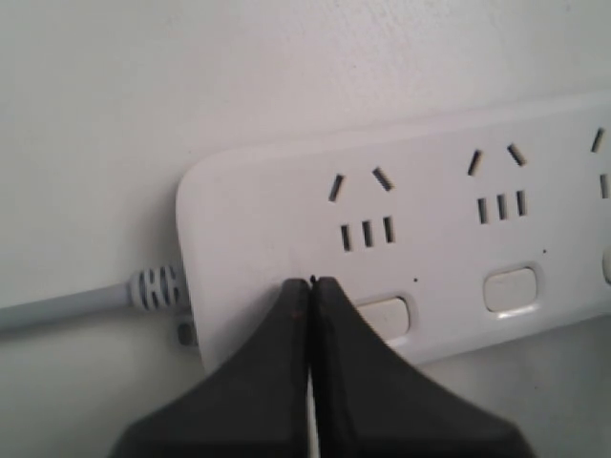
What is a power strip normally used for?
Plugging in several electrical devices.
Pixel (602, 242): less than 30 cm from camera?
Yes.
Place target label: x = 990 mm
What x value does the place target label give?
The label gives an x value of 990 mm.
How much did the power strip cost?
Can't tell from the photo.
Could you tell me how far apart pixel (439, 405) and the strip near (287, 219) really are? Round it.
7 cm.
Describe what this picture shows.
A white power strip with several outlets and a grey cord lies on a pale surface, with the dark tip of a gripper in front of it.
